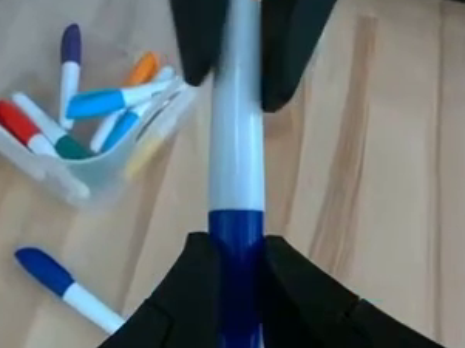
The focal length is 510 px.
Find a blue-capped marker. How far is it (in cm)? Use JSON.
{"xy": [237, 183], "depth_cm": 10.4}
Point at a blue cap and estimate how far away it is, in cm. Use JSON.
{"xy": [44, 268], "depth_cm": 28.9}
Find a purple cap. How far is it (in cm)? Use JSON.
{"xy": [71, 33], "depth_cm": 36.7}
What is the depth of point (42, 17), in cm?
38.7
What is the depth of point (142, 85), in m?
0.345
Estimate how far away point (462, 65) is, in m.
0.405
